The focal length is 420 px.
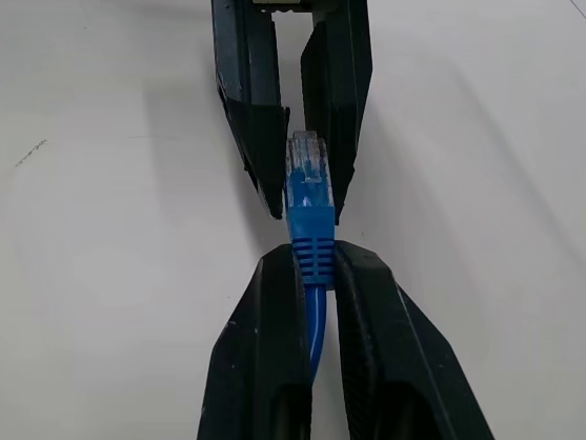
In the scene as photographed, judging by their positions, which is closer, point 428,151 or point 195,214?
point 195,214

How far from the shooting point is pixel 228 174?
17.6 cm

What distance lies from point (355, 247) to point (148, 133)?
122mm

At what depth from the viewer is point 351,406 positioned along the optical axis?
74 mm

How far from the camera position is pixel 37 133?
16.6cm

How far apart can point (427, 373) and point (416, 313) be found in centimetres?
1.2

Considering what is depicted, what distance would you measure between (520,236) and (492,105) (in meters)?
0.081

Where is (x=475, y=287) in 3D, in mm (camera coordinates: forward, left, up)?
(177, -76, -28)

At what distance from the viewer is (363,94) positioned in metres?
0.114

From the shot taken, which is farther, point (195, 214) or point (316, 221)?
point (195, 214)

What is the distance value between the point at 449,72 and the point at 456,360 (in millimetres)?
213

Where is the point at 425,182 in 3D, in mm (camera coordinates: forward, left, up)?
(199, -62, 18)

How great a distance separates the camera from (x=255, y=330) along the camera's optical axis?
0.220 feet

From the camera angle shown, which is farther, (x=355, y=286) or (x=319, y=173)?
(x=319, y=173)

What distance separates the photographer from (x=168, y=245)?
0.508 ft

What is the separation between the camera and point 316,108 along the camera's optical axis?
0.126m

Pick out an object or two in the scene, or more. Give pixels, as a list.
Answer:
- blue ethernet cable (308, 210)

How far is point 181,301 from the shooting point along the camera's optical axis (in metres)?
0.145
